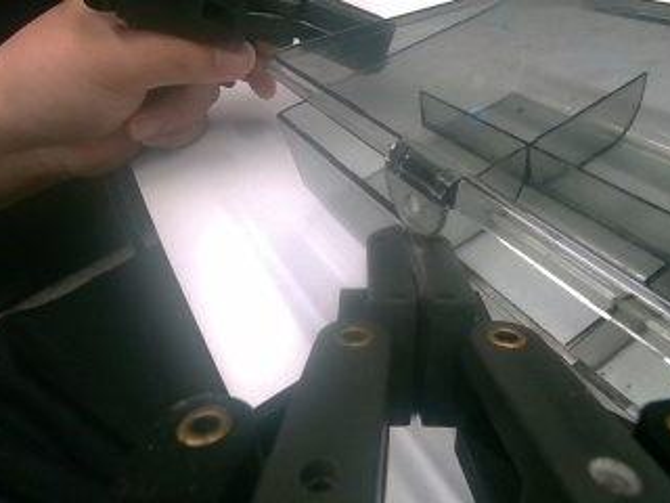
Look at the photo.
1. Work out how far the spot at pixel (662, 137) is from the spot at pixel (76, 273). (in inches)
61.5 inches
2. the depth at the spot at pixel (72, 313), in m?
0.309 metres
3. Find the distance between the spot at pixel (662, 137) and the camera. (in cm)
16.9 centimetres
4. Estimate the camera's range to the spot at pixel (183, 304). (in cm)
18.6 centimetres
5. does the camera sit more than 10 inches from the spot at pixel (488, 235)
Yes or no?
No
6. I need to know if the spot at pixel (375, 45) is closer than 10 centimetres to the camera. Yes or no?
No
